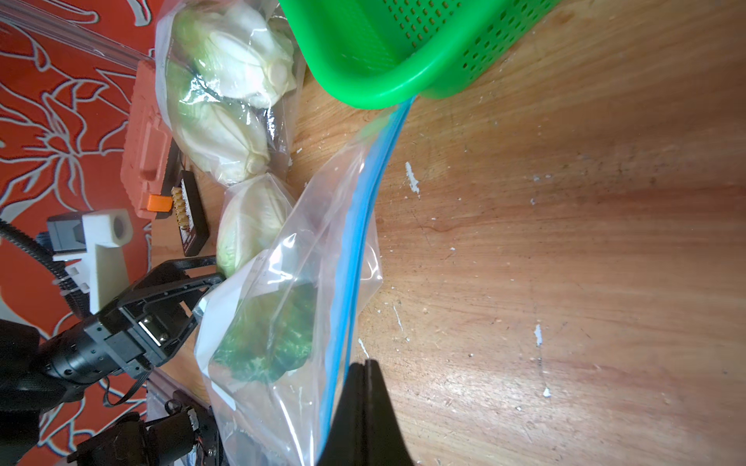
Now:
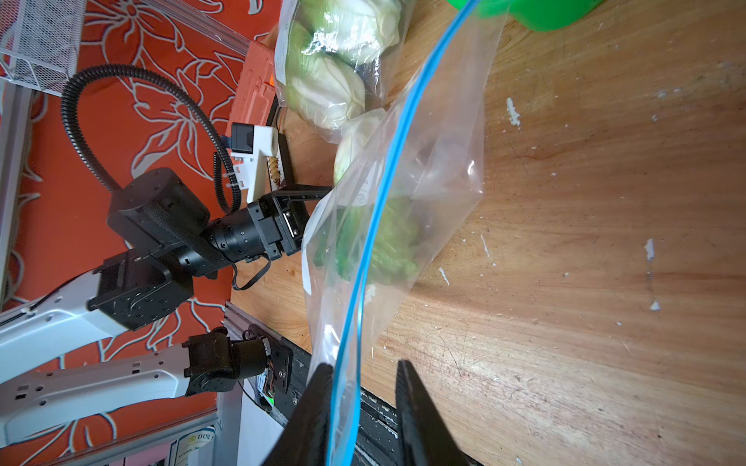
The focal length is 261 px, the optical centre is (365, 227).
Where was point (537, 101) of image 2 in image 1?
[432, 170]
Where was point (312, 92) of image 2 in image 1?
[201, 145]
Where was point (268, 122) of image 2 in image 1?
[170, 159]
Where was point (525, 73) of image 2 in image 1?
[419, 137]
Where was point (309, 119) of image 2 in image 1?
[205, 171]
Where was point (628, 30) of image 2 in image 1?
[504, 108]
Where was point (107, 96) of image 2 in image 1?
out of view
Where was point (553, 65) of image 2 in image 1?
[443, 133]
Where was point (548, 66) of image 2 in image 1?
[439, 134]
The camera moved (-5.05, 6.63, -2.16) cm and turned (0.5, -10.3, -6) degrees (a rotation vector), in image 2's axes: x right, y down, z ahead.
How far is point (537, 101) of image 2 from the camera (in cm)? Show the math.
In image 1: (432, 170)
Lens distortion: small, but non-square pixels can throw off triangulation
Depth by eye ≈ 22.4 cm
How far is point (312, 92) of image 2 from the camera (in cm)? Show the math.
In image 1: (201, 145)
Lens distortion: small, but non-square pixels can throw off triangulation
Depth by eye ≈ 34.2 cm
